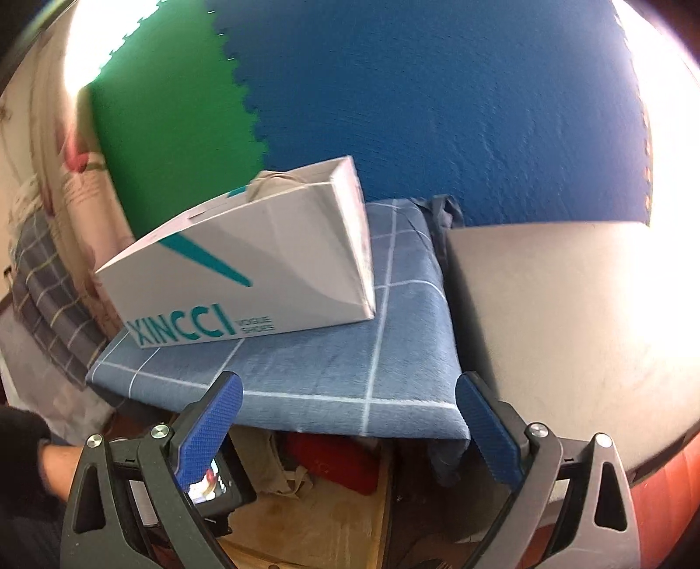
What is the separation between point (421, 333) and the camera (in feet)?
0.623

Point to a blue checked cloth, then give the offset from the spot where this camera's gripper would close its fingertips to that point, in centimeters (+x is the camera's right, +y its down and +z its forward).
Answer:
(333,368), offset (-1.1, 1.2, 5.2)

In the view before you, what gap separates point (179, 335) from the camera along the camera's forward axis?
24.4cm

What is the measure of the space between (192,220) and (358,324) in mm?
369

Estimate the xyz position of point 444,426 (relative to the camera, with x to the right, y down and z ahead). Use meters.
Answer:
(0.056, 0.074, 0.136)

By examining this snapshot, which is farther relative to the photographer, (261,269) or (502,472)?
(261,269)

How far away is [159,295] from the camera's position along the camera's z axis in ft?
0.703

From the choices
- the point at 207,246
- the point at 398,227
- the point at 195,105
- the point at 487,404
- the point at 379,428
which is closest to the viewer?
the point at 487,404

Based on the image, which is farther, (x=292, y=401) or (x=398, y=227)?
(x=398, y=227)

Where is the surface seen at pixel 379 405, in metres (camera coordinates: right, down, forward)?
(0.018, 0.064, 0.150)

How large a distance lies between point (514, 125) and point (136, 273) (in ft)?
2.148

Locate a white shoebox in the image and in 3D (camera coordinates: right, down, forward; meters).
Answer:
[245, 280], at (-0.079, -0.013, 0.198)

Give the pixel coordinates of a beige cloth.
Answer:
(280, 473)

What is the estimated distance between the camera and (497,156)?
16.92 inches

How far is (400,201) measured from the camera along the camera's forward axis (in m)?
0.455

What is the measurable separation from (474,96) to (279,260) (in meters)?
0.504

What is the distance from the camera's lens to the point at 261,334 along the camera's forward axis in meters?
0.232

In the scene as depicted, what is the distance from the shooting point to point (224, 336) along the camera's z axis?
0.238 m

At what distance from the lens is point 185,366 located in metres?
0.218

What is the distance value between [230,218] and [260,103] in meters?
0.470

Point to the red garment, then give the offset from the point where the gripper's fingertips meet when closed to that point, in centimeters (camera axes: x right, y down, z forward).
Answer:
[333,455], offset (-1.9, 15.1, 15.0)
